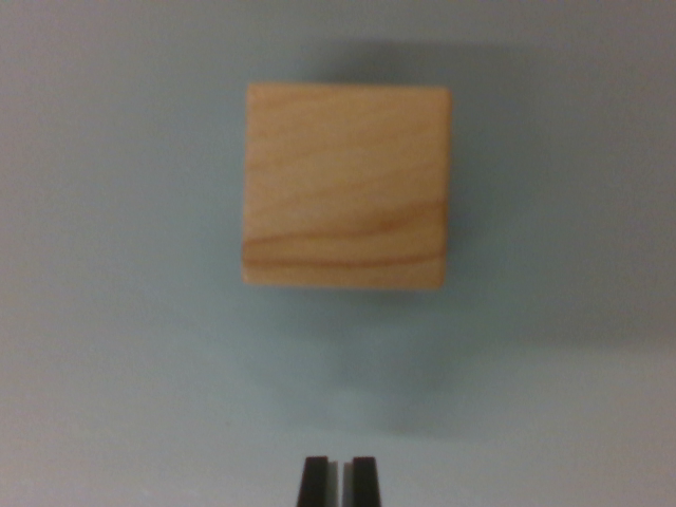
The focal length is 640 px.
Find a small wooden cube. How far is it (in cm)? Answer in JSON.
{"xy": [349, 164], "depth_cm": 13.7}
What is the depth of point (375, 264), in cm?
13.9
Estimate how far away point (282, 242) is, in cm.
13.8
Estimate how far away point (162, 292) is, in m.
0.18
